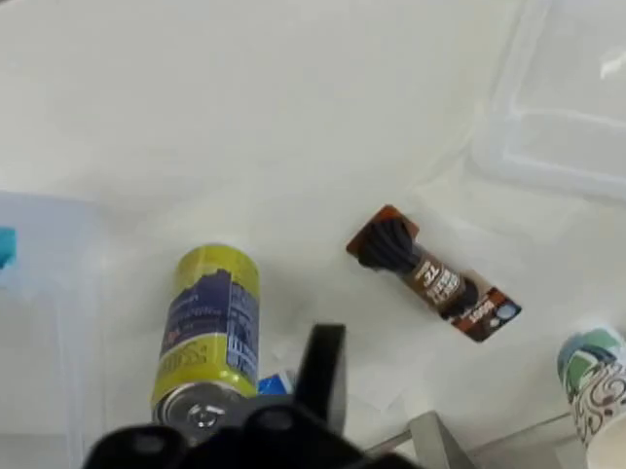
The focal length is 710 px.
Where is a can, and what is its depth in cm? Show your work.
Pixel: (207, 358)
Edge pixels: (164, 328), (257, 345)
Size in pixels = sqrt((257 - 164)^2 + (345 - 328)^2) = 95 px
Physical size: about 5.5 cm
Distance = focal length * physical size / size in pixels = 710 * 5.5 / 95 = 41.1 cm
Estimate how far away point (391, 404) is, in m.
0.601
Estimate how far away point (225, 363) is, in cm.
38.8
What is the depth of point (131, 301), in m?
0.506
